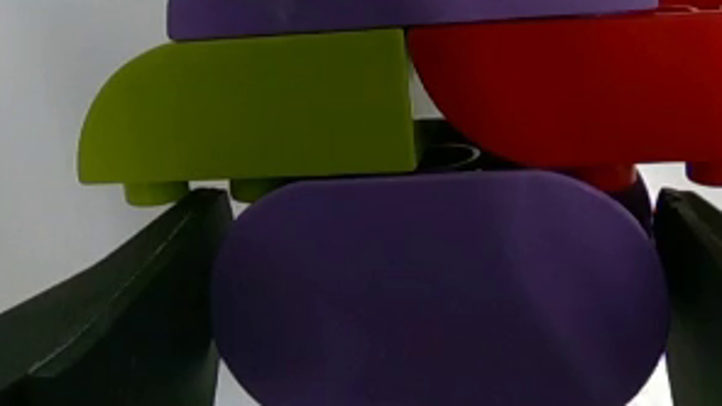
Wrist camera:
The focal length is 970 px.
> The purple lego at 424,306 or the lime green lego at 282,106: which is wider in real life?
The purple lego
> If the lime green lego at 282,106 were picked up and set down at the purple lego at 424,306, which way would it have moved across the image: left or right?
Right
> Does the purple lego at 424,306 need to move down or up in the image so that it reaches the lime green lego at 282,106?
Up
